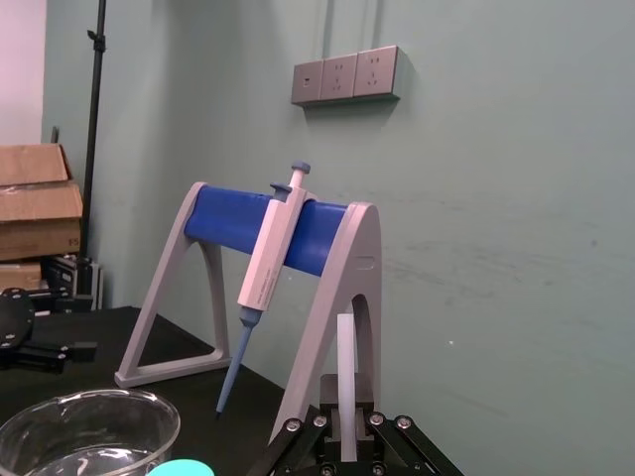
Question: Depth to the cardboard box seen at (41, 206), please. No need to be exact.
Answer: The range from the camera to the cardboard box seen at (41, 206) is 155 centimeters.

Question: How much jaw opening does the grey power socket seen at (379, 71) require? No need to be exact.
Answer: The grey power socket seen at (379, 71) measures 9 centimeters across.

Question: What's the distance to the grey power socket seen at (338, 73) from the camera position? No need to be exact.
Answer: The camera sees the grey power socket seen at (338, 73) at a depth of 80 centimeters.

